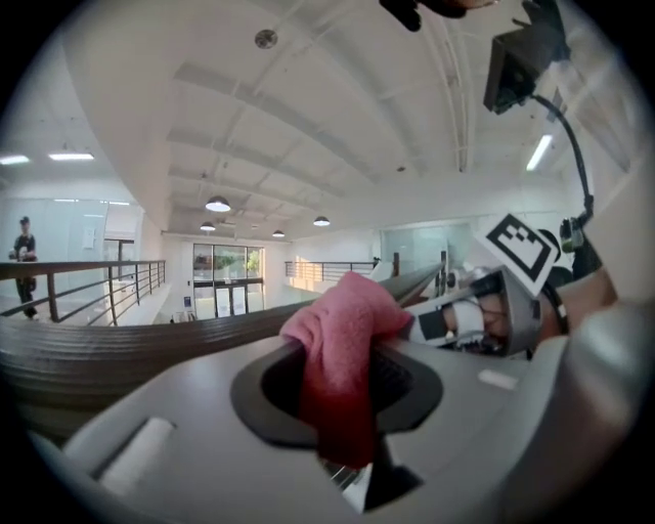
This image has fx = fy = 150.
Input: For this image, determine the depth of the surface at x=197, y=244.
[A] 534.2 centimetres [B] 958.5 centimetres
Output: A
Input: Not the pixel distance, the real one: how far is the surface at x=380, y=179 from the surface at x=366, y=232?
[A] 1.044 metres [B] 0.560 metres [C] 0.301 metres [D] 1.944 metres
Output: D
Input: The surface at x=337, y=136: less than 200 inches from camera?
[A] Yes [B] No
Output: A
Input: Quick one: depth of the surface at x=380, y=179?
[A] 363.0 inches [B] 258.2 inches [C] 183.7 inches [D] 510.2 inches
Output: C
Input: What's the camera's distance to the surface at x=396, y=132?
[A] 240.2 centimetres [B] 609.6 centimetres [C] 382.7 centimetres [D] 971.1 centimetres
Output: A
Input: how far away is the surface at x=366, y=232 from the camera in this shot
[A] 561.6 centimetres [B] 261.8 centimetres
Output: A
